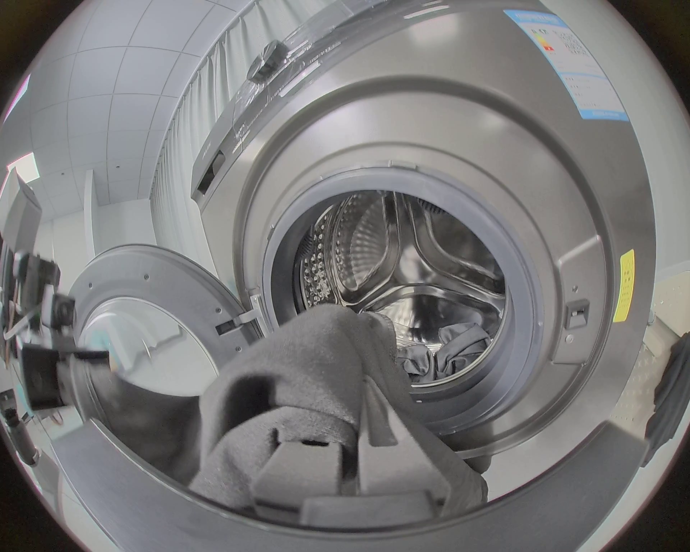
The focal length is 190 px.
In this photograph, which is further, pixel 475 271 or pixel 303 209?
pixel 475 271

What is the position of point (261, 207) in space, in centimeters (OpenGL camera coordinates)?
(-10.7, 8.8, -22.0)

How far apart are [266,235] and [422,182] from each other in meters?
0.192

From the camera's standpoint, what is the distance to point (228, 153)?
208 millimetres

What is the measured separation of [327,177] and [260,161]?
10.1 centimetres

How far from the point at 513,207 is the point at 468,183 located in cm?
3.6

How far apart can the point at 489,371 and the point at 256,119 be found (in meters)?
0.405

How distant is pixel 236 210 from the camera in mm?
234

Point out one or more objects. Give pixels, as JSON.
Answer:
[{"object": "garment", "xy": [302, 389]}]

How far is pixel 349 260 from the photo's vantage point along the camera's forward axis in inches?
21.06

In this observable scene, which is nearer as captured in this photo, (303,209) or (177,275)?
(303,209)

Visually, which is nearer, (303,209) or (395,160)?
(395,160)

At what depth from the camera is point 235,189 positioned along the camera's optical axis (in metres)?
0.222

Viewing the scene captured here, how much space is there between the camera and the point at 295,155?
17.1 centimetres

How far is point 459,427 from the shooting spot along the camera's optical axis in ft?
0.515

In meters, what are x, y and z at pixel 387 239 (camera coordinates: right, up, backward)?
(0.102, 0.088, -0.443)

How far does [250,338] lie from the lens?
0.891ft

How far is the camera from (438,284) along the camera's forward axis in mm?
408
